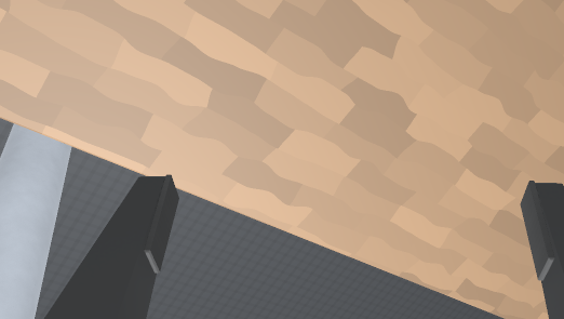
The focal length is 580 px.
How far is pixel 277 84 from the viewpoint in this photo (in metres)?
0.338

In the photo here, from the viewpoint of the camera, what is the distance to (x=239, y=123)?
34.8 centimetres

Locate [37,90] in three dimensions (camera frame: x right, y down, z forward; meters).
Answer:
(-0.127, -0.037, 0.314)

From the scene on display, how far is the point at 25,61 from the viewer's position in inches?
12.00

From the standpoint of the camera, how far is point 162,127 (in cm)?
33.9

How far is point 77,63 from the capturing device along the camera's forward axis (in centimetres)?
31.0

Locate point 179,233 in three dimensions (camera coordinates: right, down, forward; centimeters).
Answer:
(-23.0, 16.6, 135.9)

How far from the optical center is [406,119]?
36.9cm

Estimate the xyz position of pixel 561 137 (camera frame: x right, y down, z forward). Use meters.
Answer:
(0.204, -0.015, 0.404)

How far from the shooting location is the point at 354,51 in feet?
1.101

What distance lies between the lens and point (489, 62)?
0.357 metres

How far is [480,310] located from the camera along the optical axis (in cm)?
174.6
